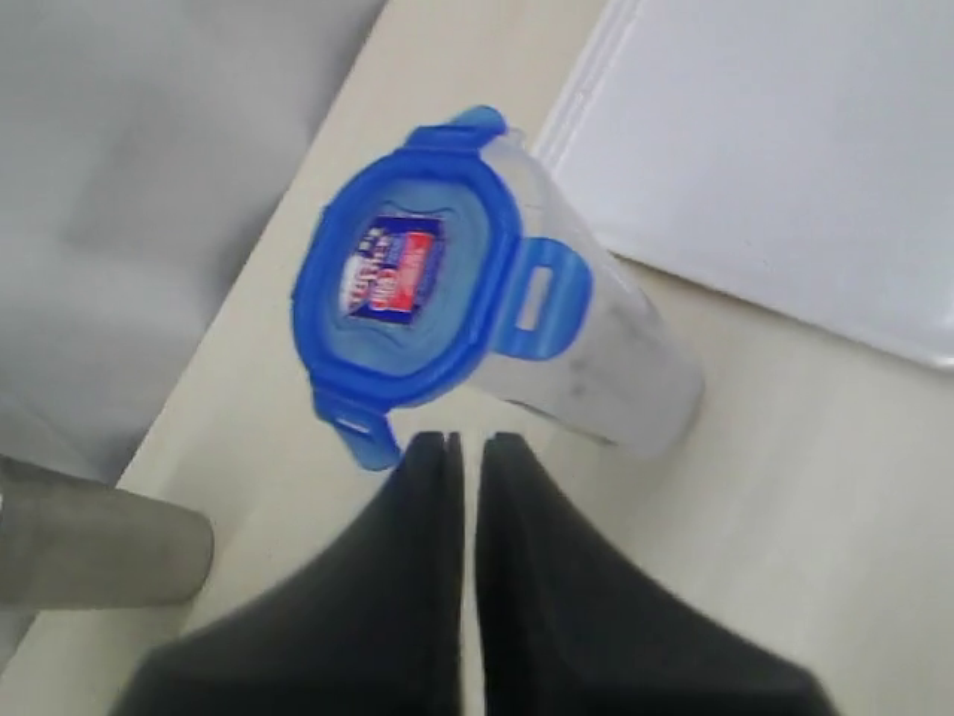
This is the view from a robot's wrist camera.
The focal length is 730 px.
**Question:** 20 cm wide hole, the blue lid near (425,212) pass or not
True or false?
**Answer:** true

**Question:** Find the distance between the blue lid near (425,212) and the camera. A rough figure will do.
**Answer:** ~23 cm

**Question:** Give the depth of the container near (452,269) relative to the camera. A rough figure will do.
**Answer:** ~21 cm

